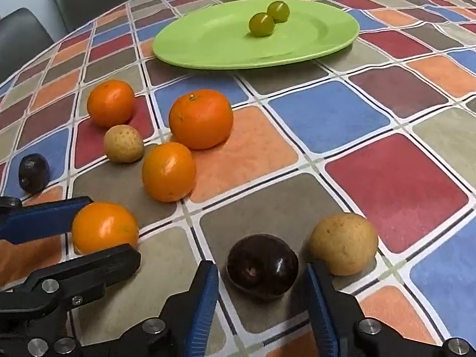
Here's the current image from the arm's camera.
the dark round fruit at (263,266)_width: 0.028 m
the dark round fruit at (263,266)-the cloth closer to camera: The dark round fruit
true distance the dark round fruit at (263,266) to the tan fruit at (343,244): 0.032 m
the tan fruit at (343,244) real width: 0.028 m
